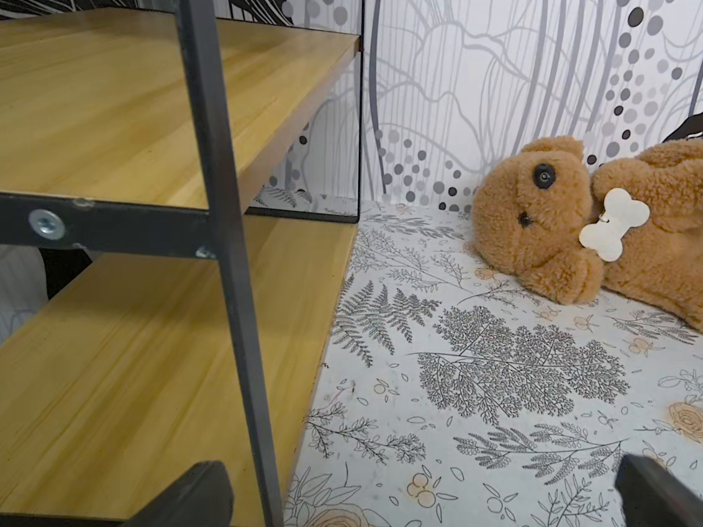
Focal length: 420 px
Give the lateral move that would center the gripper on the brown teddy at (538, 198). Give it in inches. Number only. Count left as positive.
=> -4
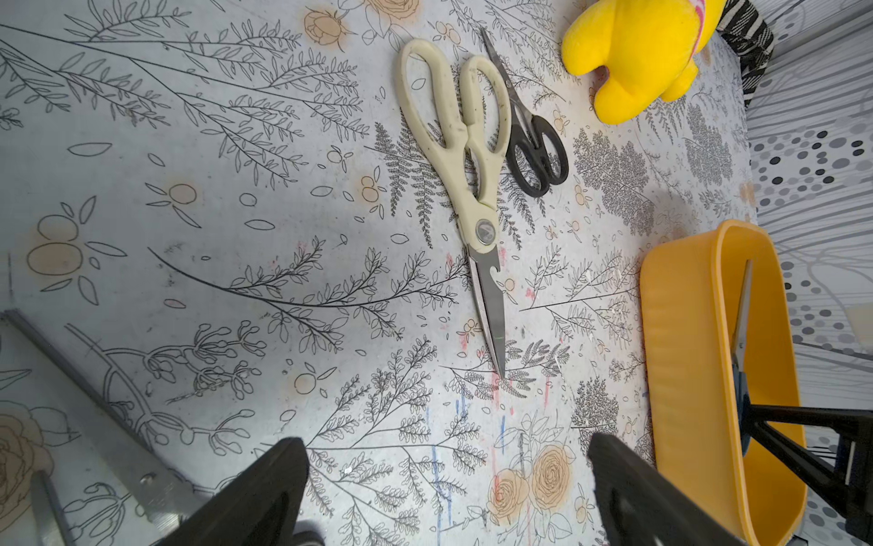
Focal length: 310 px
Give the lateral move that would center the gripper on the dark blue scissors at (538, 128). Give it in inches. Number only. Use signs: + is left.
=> -3
